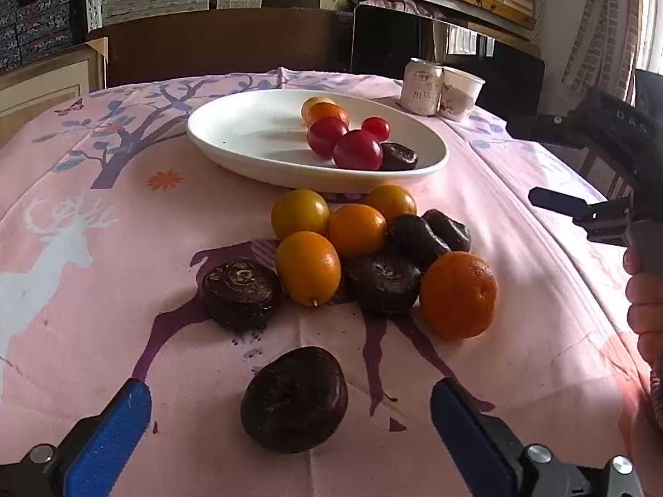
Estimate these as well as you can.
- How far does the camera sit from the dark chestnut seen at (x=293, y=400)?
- 12.1 centimeters.
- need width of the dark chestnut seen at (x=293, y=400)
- It's about 4.3 centimeters across.
